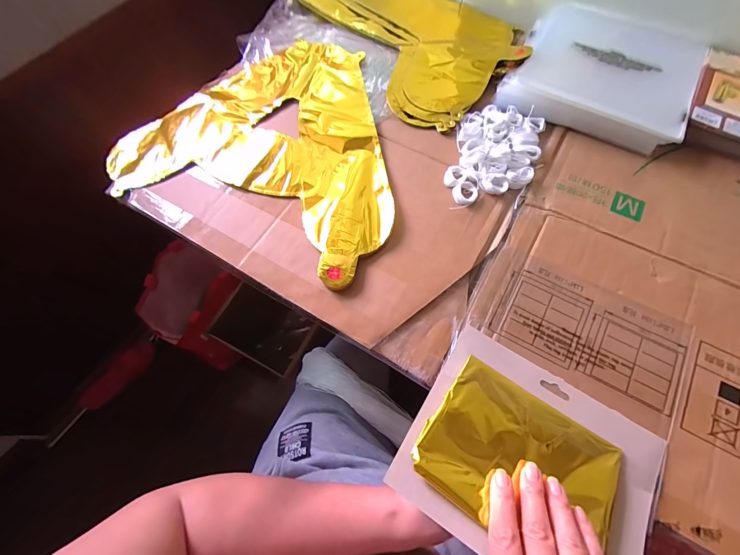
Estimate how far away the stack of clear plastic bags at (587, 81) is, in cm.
46.6
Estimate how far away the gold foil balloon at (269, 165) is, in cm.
45.2
